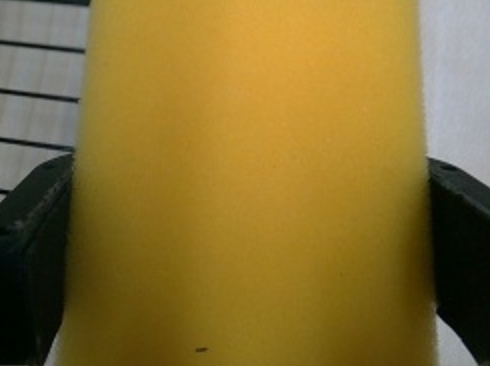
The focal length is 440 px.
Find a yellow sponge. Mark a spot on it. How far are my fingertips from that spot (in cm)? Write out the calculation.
Where the fingertips would meet: pixel (241, 181), depth ≈ 11.4 cm
Yellow sponge: pixel (249, 273), depth ≈ 7.8 cm
Forward = object depth − fingertip depth = 7.8 − 11.4 = -3.6 cm
Right of the fingertips ≈ -0.2 cm
Down from the fingertips ≈ 1.4 cm
Distance = √(forward² + right² + down²) = √((-3.6)² + (-0.2)² + 1.4²) = 3.9 cm
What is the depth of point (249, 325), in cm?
7.6
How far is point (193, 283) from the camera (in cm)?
7.8
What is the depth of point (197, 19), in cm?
8.4
